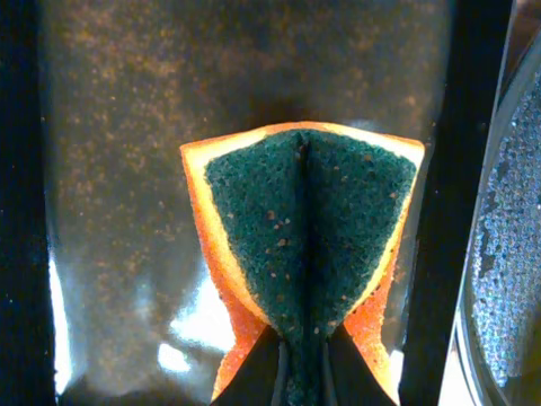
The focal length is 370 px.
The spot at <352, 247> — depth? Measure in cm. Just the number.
7.8
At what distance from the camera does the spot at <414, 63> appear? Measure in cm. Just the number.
15.6
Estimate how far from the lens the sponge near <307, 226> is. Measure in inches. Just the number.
3.2
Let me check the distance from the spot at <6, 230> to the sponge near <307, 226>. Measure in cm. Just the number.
14.0
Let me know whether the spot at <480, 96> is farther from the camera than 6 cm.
yes
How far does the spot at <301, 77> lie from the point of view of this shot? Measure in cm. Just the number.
16.0
